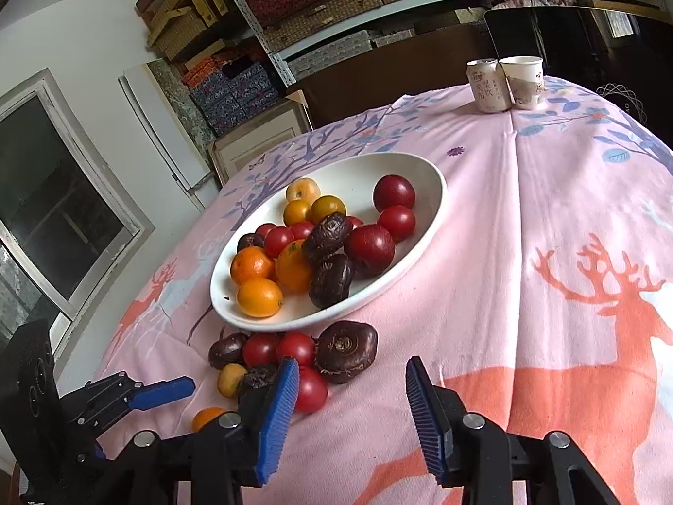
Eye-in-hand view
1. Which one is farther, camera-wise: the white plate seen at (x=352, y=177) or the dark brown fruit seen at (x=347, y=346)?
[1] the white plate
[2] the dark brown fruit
[1]
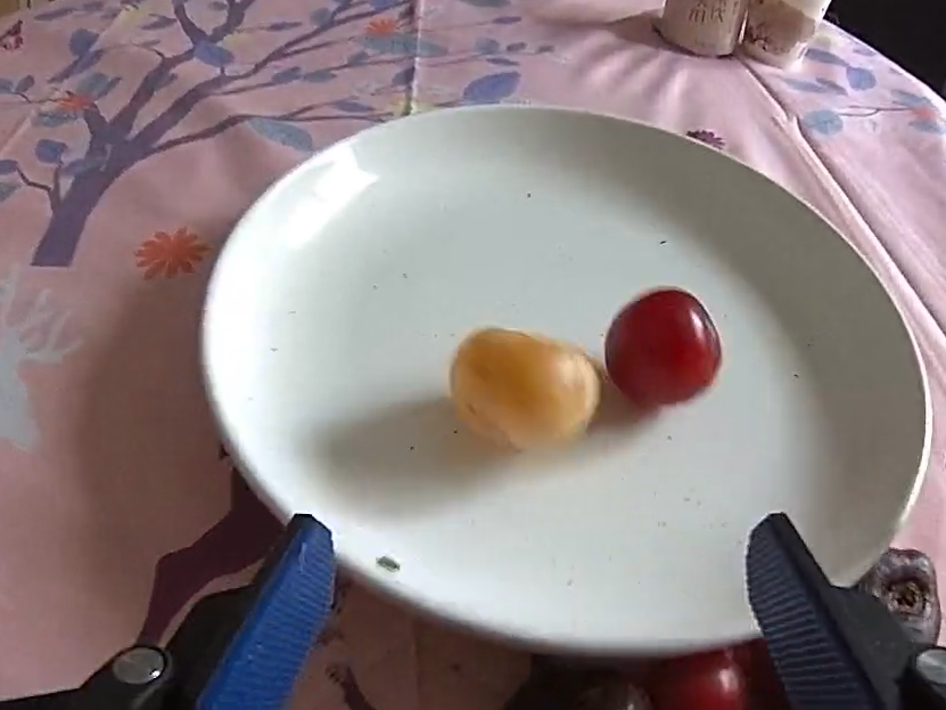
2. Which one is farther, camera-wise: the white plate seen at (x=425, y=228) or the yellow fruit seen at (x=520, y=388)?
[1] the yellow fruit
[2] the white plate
[2]
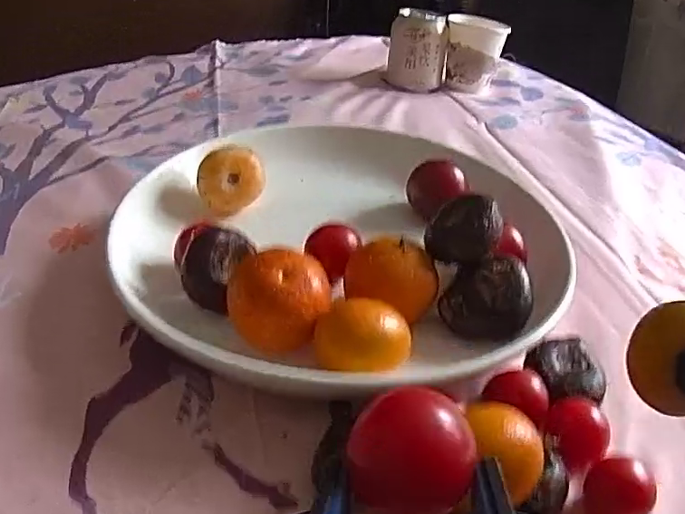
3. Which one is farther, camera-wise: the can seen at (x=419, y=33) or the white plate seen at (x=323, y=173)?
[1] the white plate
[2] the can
[2]
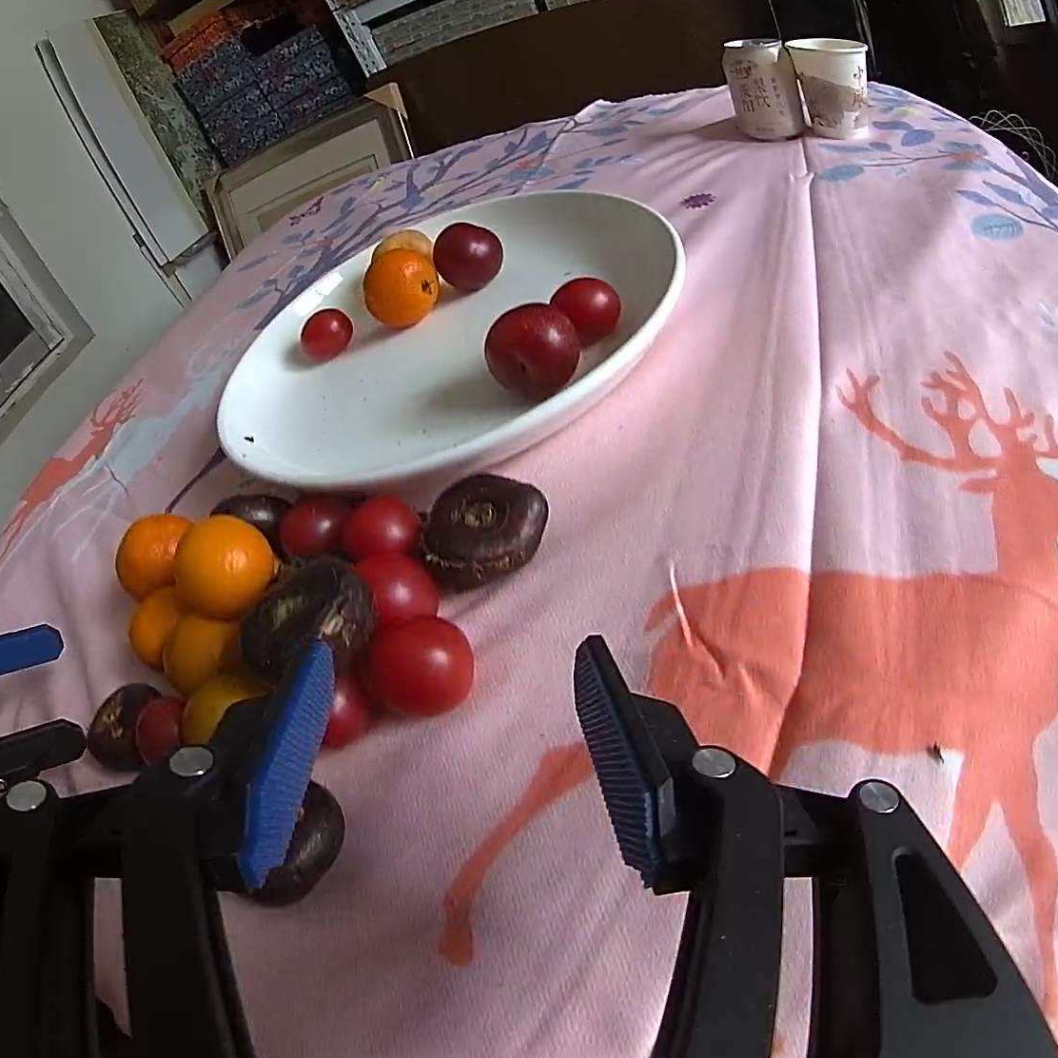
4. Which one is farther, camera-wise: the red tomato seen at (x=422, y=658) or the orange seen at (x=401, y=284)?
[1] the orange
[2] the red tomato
[1]
